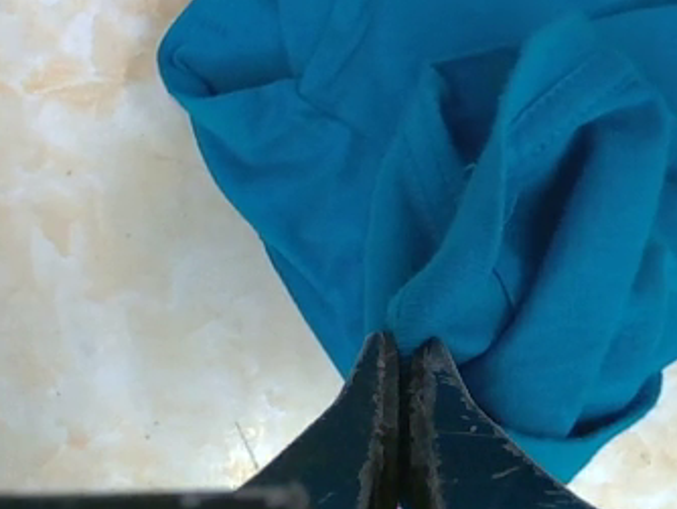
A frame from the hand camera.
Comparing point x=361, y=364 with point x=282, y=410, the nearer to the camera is point x=361, y=364.
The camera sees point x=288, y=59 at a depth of 10.0 inches.
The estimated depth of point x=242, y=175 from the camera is 10.2 inches.
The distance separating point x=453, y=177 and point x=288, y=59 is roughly 3.8 inches.
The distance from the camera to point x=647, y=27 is 10.2 inches.
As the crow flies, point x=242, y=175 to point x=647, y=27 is 5.7 inches.
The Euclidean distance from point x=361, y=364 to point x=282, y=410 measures 6.7 inches.
